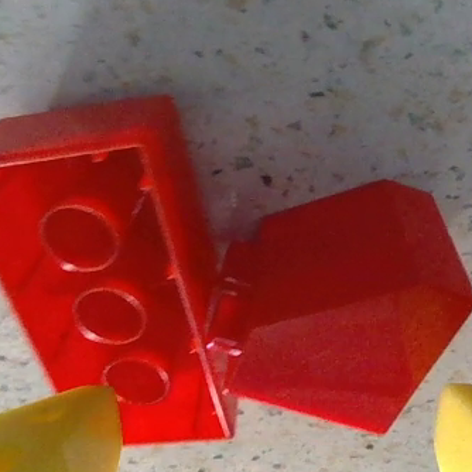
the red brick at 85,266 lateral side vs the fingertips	left
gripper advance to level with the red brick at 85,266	0.6 cm
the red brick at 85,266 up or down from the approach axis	up
